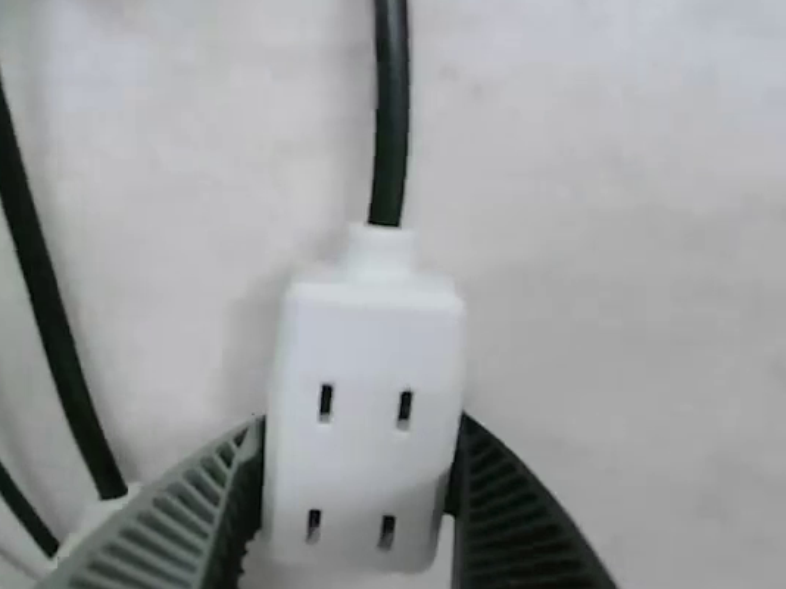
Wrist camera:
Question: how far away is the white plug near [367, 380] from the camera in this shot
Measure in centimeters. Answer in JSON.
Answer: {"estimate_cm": 10.9}

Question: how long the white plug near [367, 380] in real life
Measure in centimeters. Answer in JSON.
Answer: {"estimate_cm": 6.0}

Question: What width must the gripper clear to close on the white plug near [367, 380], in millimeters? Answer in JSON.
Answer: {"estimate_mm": 32}

